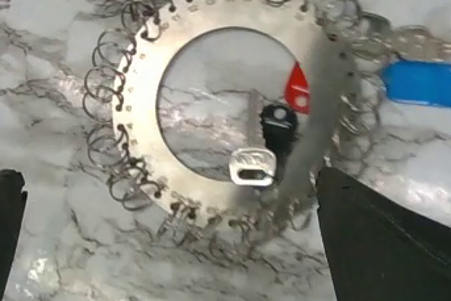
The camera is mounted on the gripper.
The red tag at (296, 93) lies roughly 6 inches from the fingertips.
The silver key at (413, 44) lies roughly 7 inches from the fingertips.
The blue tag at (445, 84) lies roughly 7 inches from the fingertips.
